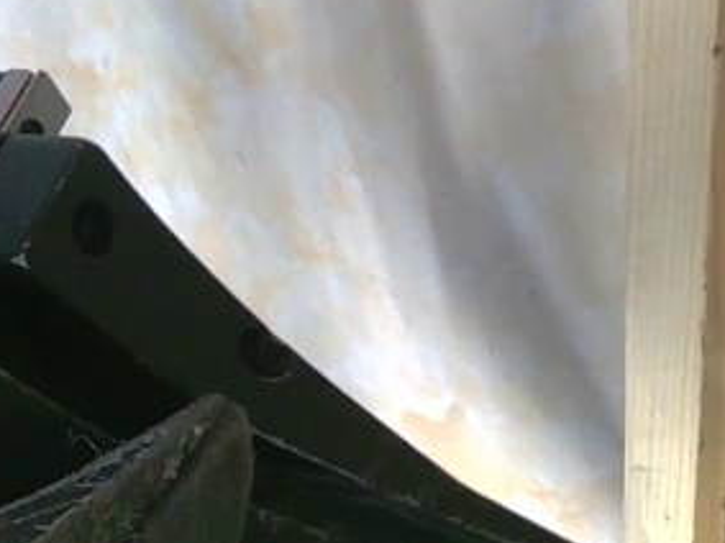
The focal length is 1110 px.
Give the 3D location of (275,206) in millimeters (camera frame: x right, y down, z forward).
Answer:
(-21, -17, 294)

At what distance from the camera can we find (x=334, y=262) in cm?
27.6

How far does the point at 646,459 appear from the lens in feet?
0.53

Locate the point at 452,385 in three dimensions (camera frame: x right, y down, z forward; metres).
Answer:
(0.021, 0.025, 0.246)

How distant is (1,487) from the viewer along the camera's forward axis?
0.14 meters

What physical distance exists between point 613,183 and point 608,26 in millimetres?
26

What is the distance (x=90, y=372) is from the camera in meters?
0.16

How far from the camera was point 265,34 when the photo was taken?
265mm

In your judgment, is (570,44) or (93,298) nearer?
(93,298)

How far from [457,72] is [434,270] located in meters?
0.05

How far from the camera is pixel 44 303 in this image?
0.491 feet

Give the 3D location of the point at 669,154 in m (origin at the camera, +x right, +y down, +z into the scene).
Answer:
(0.039, -0.015, 0.136)

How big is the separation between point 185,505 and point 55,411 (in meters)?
0.03

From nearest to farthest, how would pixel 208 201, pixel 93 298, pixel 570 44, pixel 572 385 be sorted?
pixel 93 298 < pixel 570 44 < pixel 572 385 < pixel 208 201

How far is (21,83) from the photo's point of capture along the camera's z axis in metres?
0.17

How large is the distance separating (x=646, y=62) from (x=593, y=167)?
0.04 metres

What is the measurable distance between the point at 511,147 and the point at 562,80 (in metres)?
0.02

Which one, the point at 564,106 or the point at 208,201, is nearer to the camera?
the point at 564,106

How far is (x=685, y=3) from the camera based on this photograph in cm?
12.6

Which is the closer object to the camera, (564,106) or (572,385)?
(564,106)

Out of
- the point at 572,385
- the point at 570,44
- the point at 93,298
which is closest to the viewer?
the point at 93,298

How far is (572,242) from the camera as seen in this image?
18.9 cm

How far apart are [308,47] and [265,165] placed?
0.162 ft
